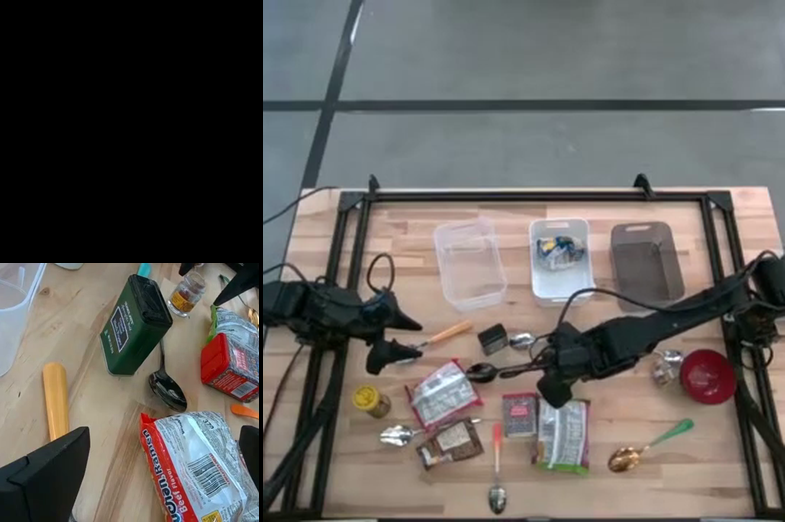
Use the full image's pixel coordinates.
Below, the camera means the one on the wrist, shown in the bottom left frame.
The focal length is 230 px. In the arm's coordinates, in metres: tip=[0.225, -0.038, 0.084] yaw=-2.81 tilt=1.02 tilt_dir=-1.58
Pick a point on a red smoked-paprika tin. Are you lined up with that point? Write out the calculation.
Red smoked-paprika tin: pixel (236, 364)
Where the gripper would land if lowered vertically: (95, 482)
Error right in the image ≈ 0.151 m
Error up in the image ≈ 0.149 m
Image right, in the arm's axes = (cos(yaw), sin(yaw)) = (cos(-2.81), sin(-2.81)) = (-0.946, -0.326)
Image up, in the arm's axes = (-sin(yaw), cos(yaw)) = (0.326, -0.946)
Move = error right · image right + error up · image up = 0.151 · (-0.946, -0.326) + 0.149 · (0.326, -0.946) = (-0.094, -0.190) m
New position = tip + move = (0.225, -0.038) + (-0.094, -0.190) = (0.131, -0.228) m
Distance to move = √((-0.094)² + (-0.190)²) = 0.212 m
Lined up (within 0.02 m)? 0.212 ≥ 0.02, so no
